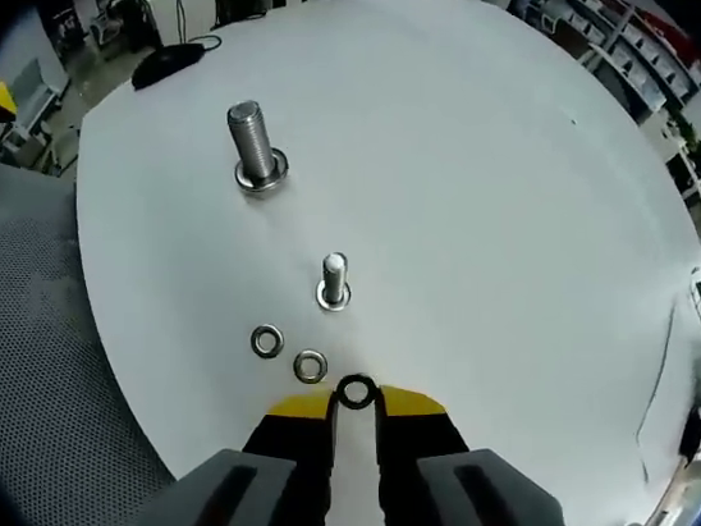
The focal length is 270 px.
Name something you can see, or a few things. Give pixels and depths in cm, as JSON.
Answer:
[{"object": "dark washer", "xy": [354, 392], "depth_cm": 13.5}, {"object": "white table", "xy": [495, 183], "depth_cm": 19.3}, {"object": "thick stud", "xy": [252, 147], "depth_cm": 13.5}, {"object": "thin threaded stud", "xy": [333, 279], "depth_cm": 11.1}]

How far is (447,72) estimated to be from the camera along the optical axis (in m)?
0.25

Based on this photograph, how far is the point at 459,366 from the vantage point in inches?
5.77

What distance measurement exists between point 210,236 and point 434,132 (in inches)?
7.67

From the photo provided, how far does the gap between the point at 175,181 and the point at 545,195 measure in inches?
12.57

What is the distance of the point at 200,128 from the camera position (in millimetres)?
195

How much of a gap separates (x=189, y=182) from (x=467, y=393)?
24.5 centimetres

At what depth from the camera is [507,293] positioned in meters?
0.16

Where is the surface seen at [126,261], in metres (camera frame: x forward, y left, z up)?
(0.153, 0.170, 0.002)

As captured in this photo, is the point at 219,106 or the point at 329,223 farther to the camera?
the point at 219,106

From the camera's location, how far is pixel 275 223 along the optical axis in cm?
16.9

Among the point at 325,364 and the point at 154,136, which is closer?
the point at 325,364

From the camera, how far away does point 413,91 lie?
8.83 inches

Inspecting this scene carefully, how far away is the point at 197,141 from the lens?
7.49 inches

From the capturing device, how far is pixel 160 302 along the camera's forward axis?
5.75 inches

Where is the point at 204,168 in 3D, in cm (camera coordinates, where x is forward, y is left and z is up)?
(18.1, 11.4, 7.5)

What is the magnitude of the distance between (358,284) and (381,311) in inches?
0.82
